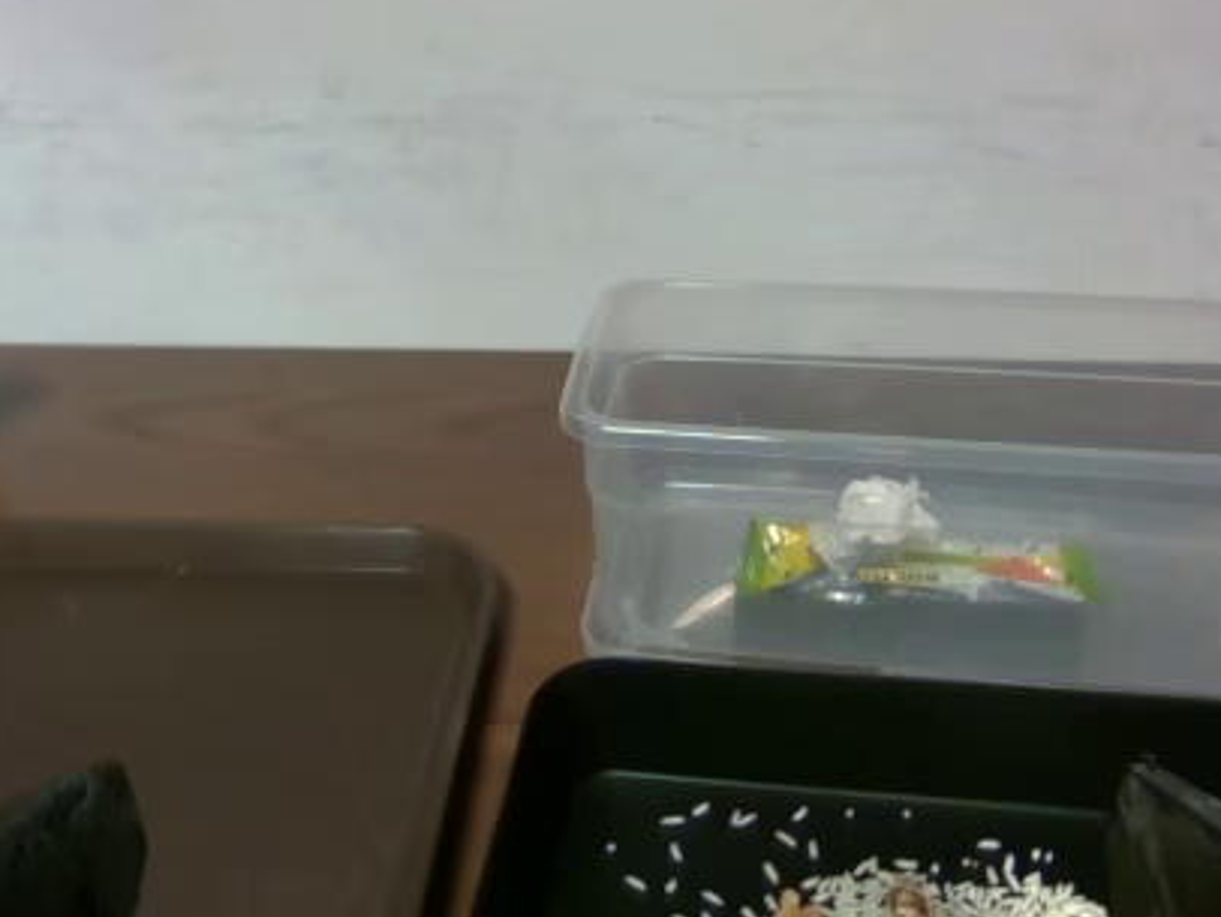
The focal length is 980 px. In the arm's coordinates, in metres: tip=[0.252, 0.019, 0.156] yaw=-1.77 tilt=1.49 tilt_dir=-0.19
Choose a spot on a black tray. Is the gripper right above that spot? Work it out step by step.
Black tray: at (660, 738)
Going straight down, the gripper lands: below the image
Error right in the image ≈ 0.007 m
Error up in the image ≈ 0.170 m
Image right, in the arm's axes = (cos(yaw), sin(yaw)) = (cos(-1.77), sin(-1.77)) = (-0.198, -0.980)
Image up, in the arm's axes = (-sin(yaw), cos(yaw)) = (0.980, -0.198)
Move = error right × image right + error up × image up = 0.007 × (-0.198, -0.980) + 0.170 × (0.980, -0.198) = (0.165, -0.041) m
Goal = tip + move = (0.252, 0.019) + (0.165, -0.041) = (0.417, -0.022) m
Length of the move = √(0.165² + (-0.041)²) = 0.170 m
Lined up (within 0.02 m)? 0.170 ≥ 0.02, so no
